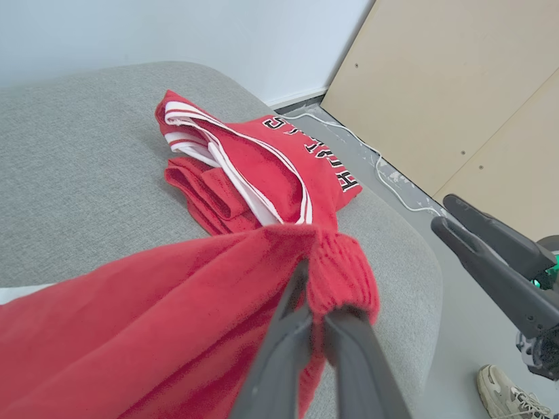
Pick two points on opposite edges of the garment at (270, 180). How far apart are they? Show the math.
Real size ≈ 19.8 cm
Endpoints: (173, 158), (351, 199)
Size in pixels = √((351 − 173)² + (199 − 158)²) = 183 px
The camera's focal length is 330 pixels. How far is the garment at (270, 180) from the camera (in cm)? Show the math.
Distance = focal length × real size / size in pixels = 330 × 19.8 / 183 = 35.7 cm
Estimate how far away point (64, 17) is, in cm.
38.1
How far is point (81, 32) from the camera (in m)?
0.408
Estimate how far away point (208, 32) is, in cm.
58.1
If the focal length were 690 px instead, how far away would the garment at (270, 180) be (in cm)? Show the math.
Distance = focal length × real size / size in pixels = 690 × 19.8 / 183 = 74.7 cm
